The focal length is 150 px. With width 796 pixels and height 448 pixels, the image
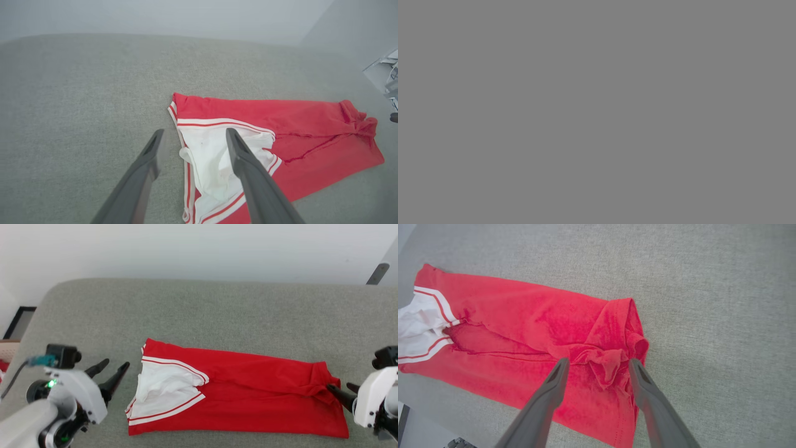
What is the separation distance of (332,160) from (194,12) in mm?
518

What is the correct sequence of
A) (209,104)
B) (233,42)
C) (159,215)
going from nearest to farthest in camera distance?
(159,215)
(209,104)
(233,42)

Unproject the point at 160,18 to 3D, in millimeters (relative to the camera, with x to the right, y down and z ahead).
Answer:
(-117, -276, 462)

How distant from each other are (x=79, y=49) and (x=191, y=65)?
222 millimetres

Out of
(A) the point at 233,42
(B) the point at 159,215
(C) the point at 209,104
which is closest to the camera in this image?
(B) the point at 159,215

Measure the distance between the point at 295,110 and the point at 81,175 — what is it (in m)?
0.379

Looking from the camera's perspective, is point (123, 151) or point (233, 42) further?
point (233, 42)

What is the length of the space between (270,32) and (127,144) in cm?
67.6

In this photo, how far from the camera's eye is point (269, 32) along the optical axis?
0.618 meters

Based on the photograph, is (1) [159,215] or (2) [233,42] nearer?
(1) [159,215]

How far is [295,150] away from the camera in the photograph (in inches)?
10.69

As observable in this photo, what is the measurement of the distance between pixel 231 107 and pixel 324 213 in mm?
232

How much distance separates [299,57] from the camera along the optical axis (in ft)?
1.471

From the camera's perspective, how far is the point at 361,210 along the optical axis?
0.855 ft

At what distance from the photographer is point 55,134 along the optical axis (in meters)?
0.205

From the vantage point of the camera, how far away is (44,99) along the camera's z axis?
0.229 meters

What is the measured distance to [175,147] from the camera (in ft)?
0.750

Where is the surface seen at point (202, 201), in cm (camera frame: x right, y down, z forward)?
(0.5, 11.5, 18.9)

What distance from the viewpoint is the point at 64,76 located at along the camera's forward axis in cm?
25.4

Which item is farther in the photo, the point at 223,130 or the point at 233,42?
the point at 233,42

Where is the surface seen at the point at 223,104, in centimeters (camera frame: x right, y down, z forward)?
(4.6, -0.7, 27.6)

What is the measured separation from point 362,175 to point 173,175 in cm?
38.6

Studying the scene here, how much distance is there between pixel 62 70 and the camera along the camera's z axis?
0.261 metres
